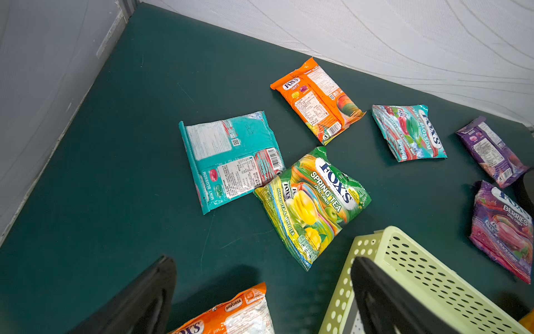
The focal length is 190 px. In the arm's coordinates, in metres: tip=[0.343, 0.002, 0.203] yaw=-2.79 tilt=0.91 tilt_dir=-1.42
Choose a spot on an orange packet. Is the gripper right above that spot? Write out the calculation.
Orange packet: at (323, 106)
Spot straight below the gripper: (231, 256)
Error right in the picture ≈ 0.166 m
Error up in the picture ≈ 0.257 m
Picture right, in the arm's axes = (cos(yaw), sin(yaw)) = (cos(-2.79), sin(-2.79)) = (-0.939, -0.344)
Picture up, in the arm's axes = (-sin(yaw), cos(yaw)) = (0.344, -0.939)
Move = error right × picture right + error up × picture up = 0.166 × (-0.939, -0.344) + 0.257 × (0.344, -0.939) = (-0.067, -0.298) m
New position = tip + move = (0.343, 0.002) + (-0.067, -0.298) = (0.276, -0.296) m
Length of the move = √((-0.067)² + (-0.298)²) = 0.305 m
Lined up (within 0.02 m)? 0.305 ≥ 0.02, so no
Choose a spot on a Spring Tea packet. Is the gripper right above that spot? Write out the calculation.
Spring Tea packet: at (314, 198)
Spot straight below the gripper: (231, 256)
Error right in the picture ≈ 0.126 m
Error up in the picture ≈ 0.079 m
Picture right, in the arm's axes = (cos(yaw), sin(yaw)) = (cos(-2.79), sin(-2.79)) = (-0.939, -0.344)
Picture up, in the arm's axes = (-sin(yaw), cos(yaw)) = (0.344, -0.939)
Move = error right × picture right + error up × picture up = 0.126 × (-0.939, -0.344) + 0.079 × (0.344, -0.939) = (-0.091, -0.118) m
New position = tip + move = (0.343, 0.002) + (-0.091, -0.118) = (0.252, -0.116) m
Length of the move = √((-0.091)² + (-0.118)²) = 0.149 m
Lined up (within 0.02 m)? 0.149 ≥ 0.02, so no
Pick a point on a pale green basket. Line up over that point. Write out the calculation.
Pale green basket: at (427, 279)
Spot straight below the gripper: (231, 256)
Error right in the picture ≈ 0.284 m
Error up in the picture ≈ -0.031 m
Picture right, in the arm's axes = (cos(yaw), sin(yaw)) = (cos(-2.79), sin(-2.79)) = (-0.939, -0.344)
Picture up, in the arm's axes = (-sin(yaw), cos(yaw)) = (0.344, -0.939)
Move = error right × picture right + error up × picture up = 0.284 × (-0.939, -0.344) + (-0.031) × (0.344, -0.939) = (-0.277, -0.069) m
New position = tip + move = (0.343, 0.002) + (-0.277, -0.069) = (0.066, -0.067) m
Length of the move = √((-0.277)² + (-0.069)²) = 0.285 m
Already lined up (within 0.02 m)? 0.285 ≥ 0.02, so no
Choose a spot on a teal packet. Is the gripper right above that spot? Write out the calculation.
Teal packet: at (234, 157)
Spot straight below the gripper: (231, 256)
Error right in the picture ≈ -0.006 m
Error up in the picture ≈ 0.133 m
Picture right, in the arm's axes = (cos(yaw), sin(yaw)) = (cos(-2.79), sin(-2.79)) = (-0.939, -0.344)
Picture up, in the arm's axes = (-sin(yaw), cos(yaw)) = (0.344, -0.939)
Move = error right × picture right + error up × picture up = -0.006 × (-0.939, -0.344) + 0.133 × (0.344, -0.939) = (0.051, -0.123) m
New position = tip + move = (0.343, 0.002) + (0.051, -0.123) = (0.394, -0.121) m
Length of the move = √(0.051² + (-0.123)²) = 0.133 m
Lined up (within 0.02 m)? 0.133 ≥ 0.02, so no
